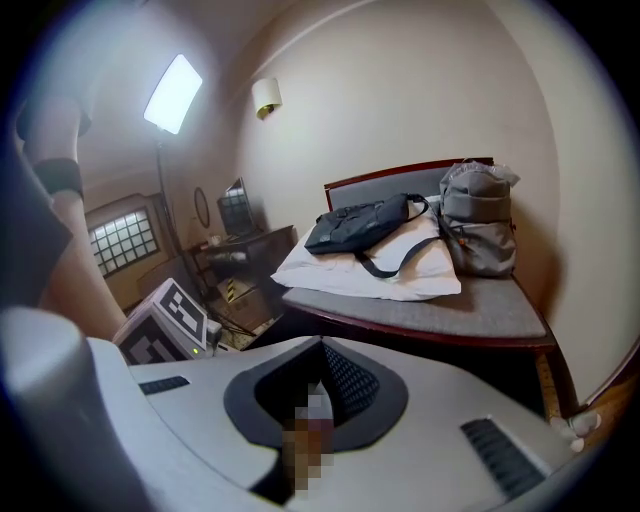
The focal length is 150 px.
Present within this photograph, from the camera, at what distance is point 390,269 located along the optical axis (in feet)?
1.464

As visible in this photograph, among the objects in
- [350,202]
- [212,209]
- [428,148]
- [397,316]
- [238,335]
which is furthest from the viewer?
[212,209]

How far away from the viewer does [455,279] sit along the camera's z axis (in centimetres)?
31.5

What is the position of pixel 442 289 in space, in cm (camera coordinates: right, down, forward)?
(30.8, 7.4, 32.0)

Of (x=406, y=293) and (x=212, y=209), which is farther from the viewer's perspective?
(x=212, y=209)

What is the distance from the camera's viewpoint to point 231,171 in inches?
58.46

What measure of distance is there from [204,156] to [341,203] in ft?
8.085

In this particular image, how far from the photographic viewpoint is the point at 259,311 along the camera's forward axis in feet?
3.813

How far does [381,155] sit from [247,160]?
127.4 centimetres

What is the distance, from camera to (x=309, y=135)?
83.0 centimetres

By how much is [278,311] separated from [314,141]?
52.95 inches

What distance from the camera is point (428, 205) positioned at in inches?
18.73

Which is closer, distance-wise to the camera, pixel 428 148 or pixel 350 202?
pixel 428 148

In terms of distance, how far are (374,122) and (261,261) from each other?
3.644 ft

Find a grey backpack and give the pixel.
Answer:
(481, 225)

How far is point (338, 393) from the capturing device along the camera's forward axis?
8.1 centimetres

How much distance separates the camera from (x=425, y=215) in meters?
0.477

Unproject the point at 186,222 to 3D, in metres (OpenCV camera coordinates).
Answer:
(-2.846, -0.805, 2.563)
